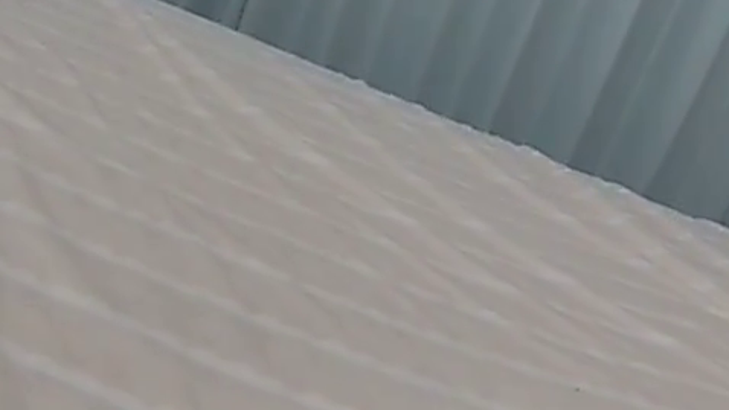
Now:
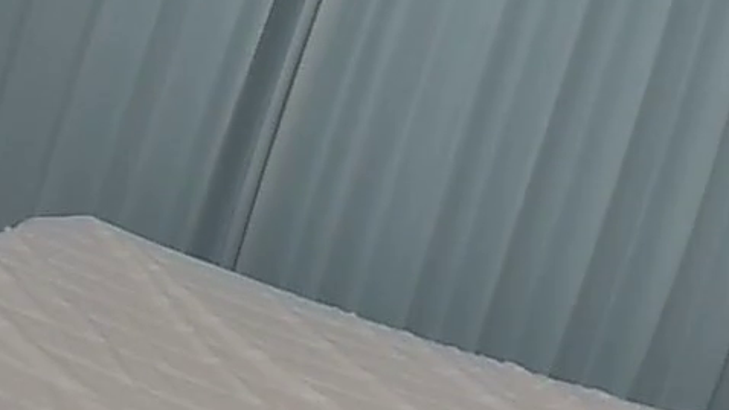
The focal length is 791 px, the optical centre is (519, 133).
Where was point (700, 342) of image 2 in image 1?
[728, 140]
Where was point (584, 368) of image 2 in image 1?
[601, 163]
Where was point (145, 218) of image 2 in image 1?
out of view
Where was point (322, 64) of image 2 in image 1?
out of view
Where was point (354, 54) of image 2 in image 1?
out of view
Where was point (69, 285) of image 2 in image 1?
[48, 29]
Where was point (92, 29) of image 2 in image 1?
out of view
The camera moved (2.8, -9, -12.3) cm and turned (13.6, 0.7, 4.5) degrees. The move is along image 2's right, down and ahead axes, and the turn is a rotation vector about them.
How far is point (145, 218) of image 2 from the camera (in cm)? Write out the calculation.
Same point in image 1: out of view, so can't triangulate
Depth by eye: about 172.5 cm
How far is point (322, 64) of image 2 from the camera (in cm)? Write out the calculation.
Same point in image 1: out of view, so can't triangulate
Depth by eye: about 178.3 cm
